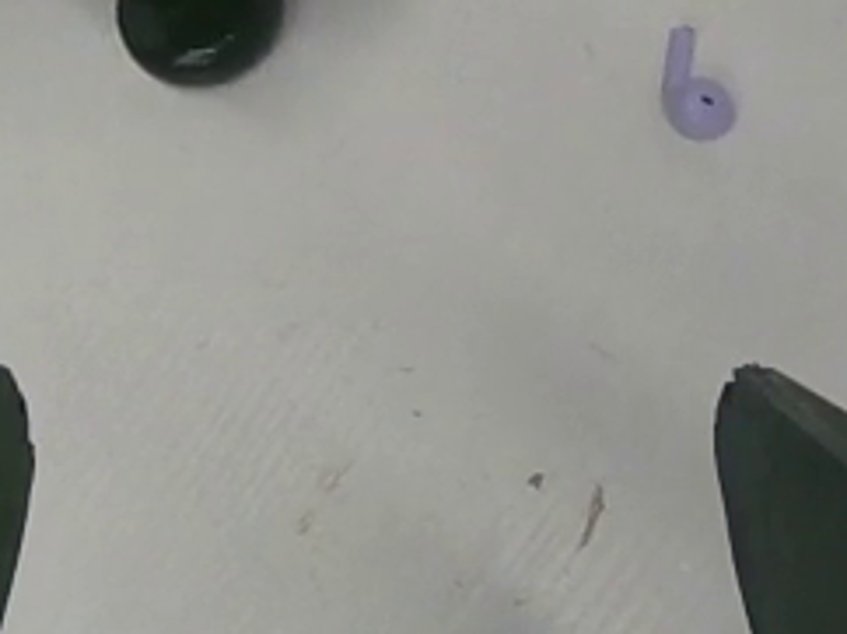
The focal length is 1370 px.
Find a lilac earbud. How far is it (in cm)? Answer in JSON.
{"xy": [698, 103], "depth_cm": 35.2}
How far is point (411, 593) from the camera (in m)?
0.34
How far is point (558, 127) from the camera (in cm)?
36.9
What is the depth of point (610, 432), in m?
0.34
